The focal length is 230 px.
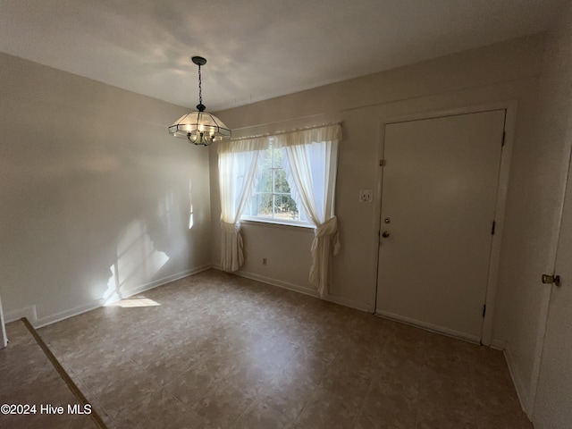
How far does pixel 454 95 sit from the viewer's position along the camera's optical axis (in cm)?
209

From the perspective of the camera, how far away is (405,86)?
90.3 inches

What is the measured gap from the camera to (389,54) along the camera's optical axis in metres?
2.10

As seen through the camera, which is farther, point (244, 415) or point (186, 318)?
point (186, 318)

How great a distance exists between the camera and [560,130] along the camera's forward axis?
1368mm

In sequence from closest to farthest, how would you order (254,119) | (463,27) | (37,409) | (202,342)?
(37,409) → (463,27) → (202,342) → (254,119)

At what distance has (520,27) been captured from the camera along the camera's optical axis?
171 cm

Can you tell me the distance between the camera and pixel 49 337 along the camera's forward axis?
220 centimetres

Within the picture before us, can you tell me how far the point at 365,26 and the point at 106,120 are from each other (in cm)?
285

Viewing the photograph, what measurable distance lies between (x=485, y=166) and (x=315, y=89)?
1.91 meters

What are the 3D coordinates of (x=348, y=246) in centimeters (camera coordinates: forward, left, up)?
(275, -73, -37)

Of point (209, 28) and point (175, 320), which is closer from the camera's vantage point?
point (209, 28)

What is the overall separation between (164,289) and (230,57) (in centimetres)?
298

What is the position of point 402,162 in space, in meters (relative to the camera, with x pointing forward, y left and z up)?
(2.35, -1.17, 0.53)

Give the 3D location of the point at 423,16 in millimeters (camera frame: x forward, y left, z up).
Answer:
(1620, -949, 1369)

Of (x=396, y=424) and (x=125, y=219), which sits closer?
(x=396, y=424)

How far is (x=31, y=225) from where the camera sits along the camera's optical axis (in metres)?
2.27

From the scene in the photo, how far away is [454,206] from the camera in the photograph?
2.16 m

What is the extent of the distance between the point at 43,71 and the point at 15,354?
2.47m

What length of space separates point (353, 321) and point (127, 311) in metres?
2.55

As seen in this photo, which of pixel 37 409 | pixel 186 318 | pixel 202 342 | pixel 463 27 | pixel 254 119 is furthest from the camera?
pixel 254 119

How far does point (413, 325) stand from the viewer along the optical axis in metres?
2.43

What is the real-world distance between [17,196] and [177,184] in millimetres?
1614
